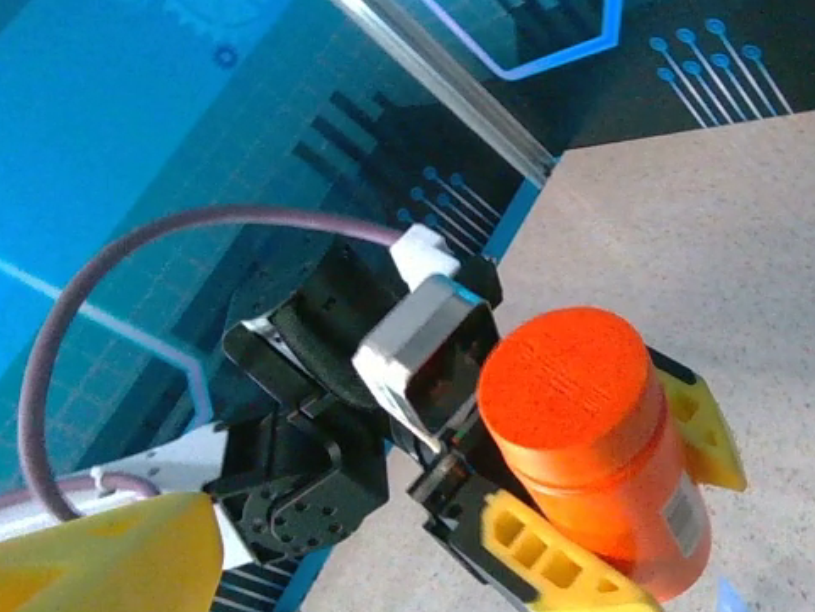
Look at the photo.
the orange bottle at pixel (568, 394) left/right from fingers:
Right: 0.015 m.
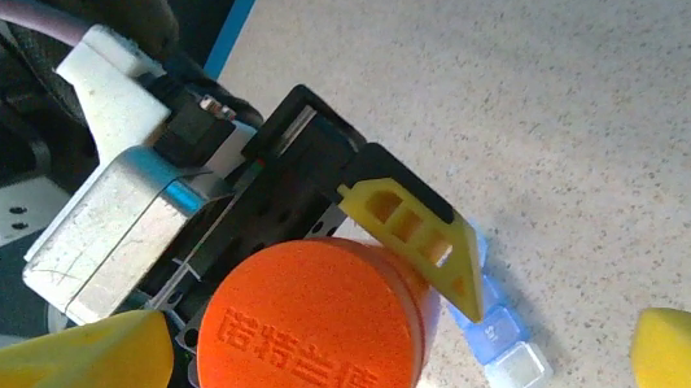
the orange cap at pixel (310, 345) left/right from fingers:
Left: 0.019 m.
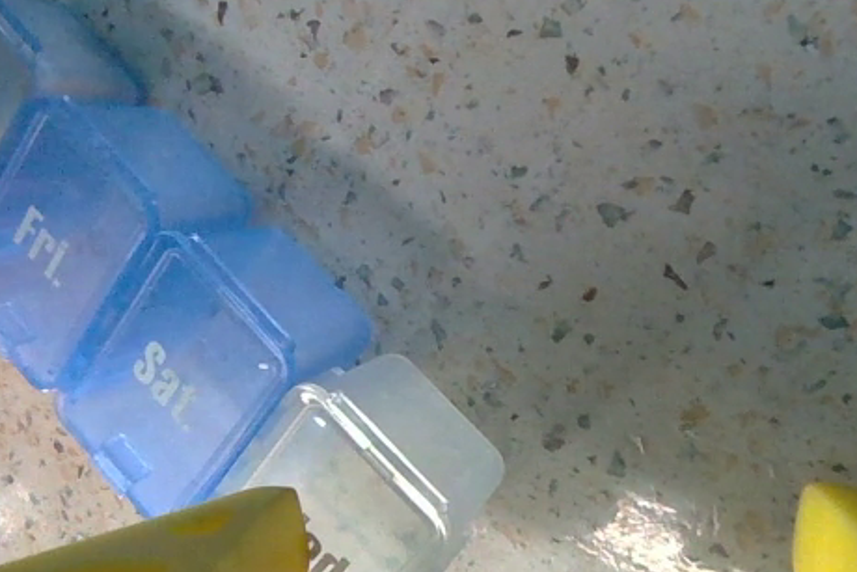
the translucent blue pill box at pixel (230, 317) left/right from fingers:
Left: 0.043 m.
